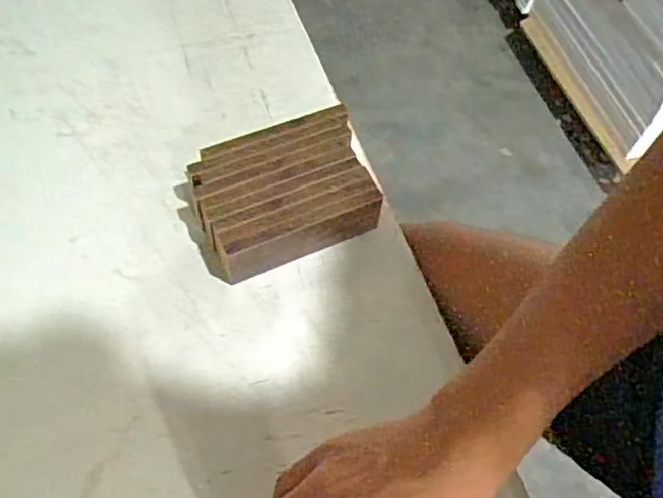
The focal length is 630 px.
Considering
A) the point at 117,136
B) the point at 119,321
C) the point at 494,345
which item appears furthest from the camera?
the point at 117,136

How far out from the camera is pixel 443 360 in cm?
63.1

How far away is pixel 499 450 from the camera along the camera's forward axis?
13.81 inches

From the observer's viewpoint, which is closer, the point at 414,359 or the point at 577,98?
the point at 414,359

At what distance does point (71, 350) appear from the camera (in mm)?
608

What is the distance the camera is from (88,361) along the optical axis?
60.2cm

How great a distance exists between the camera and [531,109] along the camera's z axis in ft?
6.629

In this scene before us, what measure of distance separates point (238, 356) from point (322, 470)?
0.256 meters

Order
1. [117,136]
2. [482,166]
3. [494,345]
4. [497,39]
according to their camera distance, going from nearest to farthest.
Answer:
[494,345]
[117,136]
[482,166]
[497,39]

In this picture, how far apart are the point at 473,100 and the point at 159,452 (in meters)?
1.696

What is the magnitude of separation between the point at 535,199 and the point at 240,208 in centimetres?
139.8

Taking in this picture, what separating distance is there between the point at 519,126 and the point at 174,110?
144.8cm

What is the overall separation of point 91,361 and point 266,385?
0.170m

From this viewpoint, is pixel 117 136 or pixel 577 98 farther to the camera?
pixel 577 98

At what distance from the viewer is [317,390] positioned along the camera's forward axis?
60.7 cm

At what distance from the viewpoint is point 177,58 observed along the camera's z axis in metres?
0.809

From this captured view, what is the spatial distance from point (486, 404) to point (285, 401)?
0.275 meters

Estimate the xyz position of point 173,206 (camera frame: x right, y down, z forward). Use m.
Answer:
(-0.177, -0.048, 0.700)

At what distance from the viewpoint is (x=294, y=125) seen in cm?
68.9

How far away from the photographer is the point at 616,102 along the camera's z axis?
181.4 cm

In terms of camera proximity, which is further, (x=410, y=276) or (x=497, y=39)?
(x=497, y=39)

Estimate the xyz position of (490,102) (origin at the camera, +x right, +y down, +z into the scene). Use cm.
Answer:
(50.9, -47.0, 200.4)

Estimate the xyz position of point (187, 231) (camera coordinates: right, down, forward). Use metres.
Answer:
(-0.157, -0.019, 0.685)
